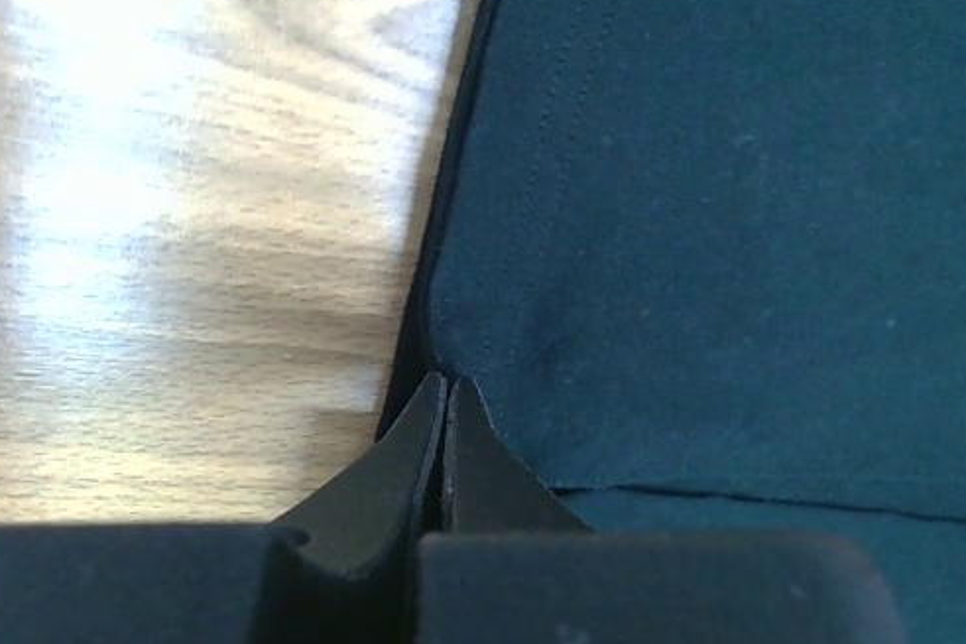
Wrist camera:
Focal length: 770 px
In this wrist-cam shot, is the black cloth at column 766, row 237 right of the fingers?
Yes.

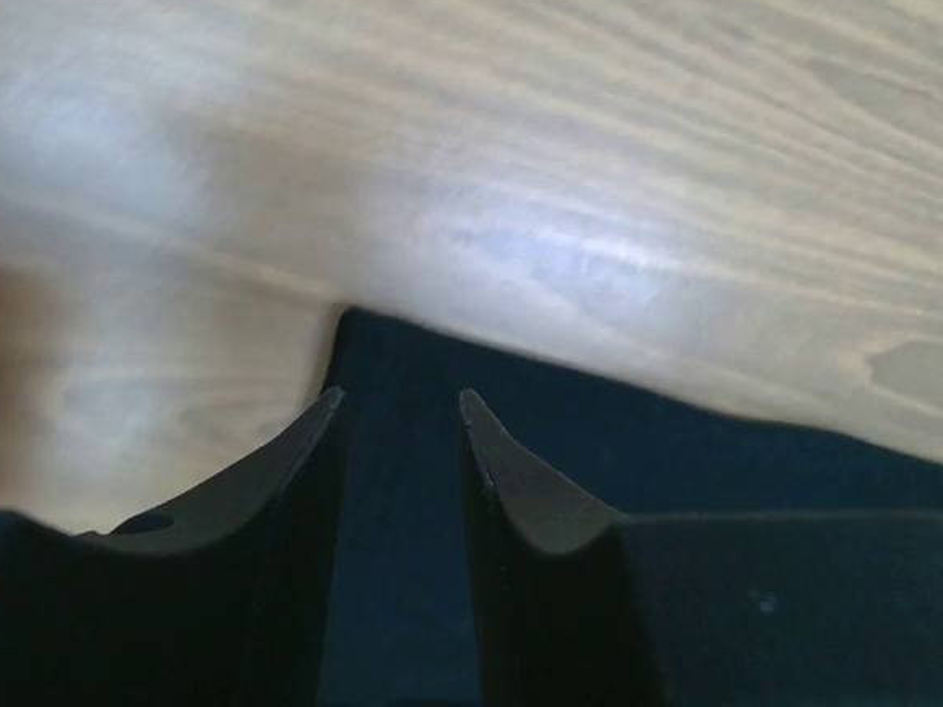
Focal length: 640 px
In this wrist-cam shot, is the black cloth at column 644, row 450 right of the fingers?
Yes.

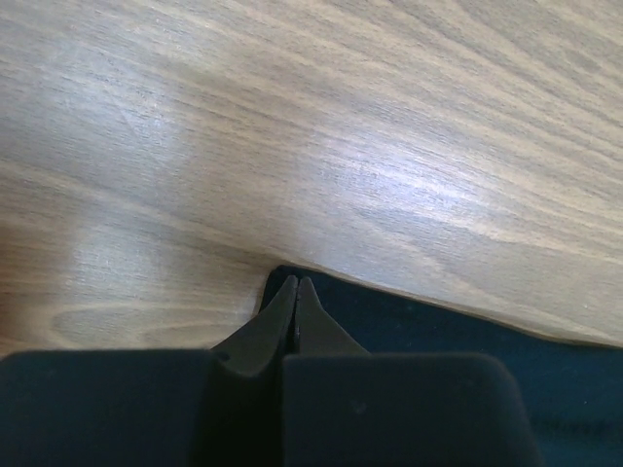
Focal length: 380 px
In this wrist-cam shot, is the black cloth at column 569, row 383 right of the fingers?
Yes.

